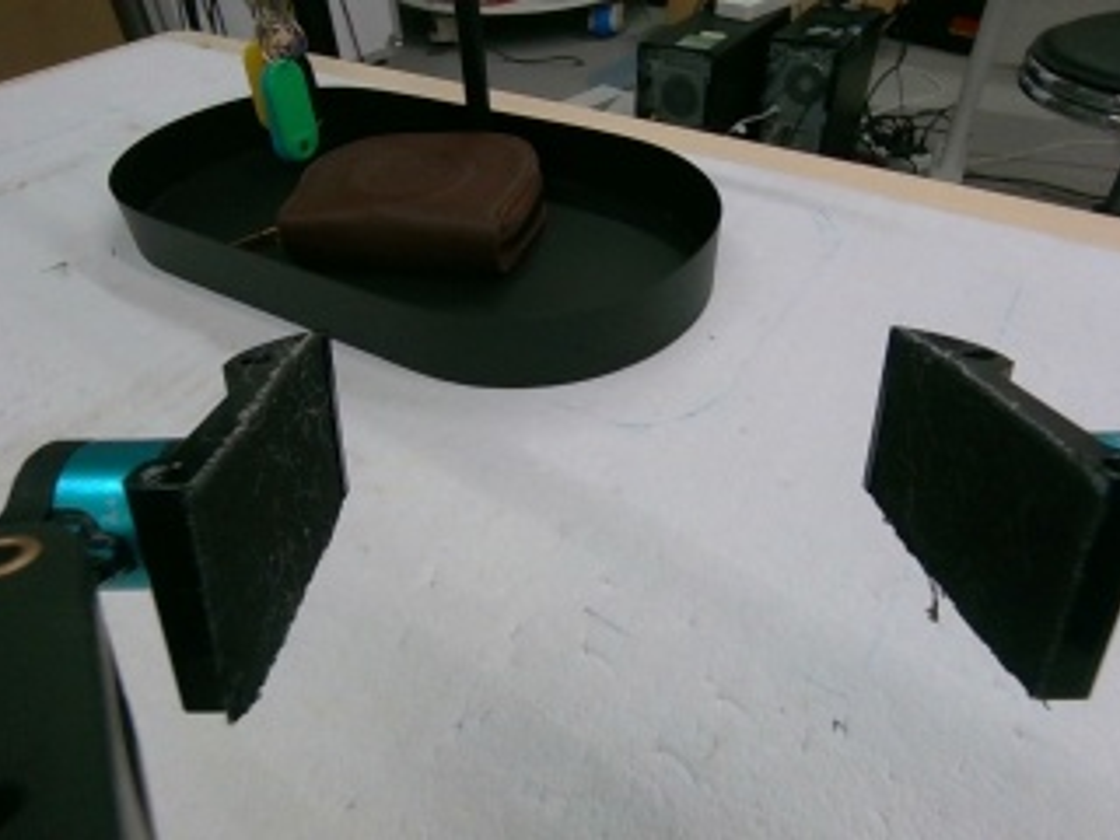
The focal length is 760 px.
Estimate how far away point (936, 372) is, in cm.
9.7
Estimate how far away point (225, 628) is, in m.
0.08
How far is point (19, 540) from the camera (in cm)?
6.8
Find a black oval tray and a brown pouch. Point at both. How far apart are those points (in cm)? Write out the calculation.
Black oval tray: at (547, 323), depth ≈ 24.7 cm
Brown pouch: at (414, 201), depth ≈ 31.3 cm
Gap across the image ≈ 8.0 cm
Depth gap = 31.3 - 24.7 = 6.6 cm
Distance = √(gap across the image² + depth gap²) = √(8.0² + 6.6²) = 10.4 cm
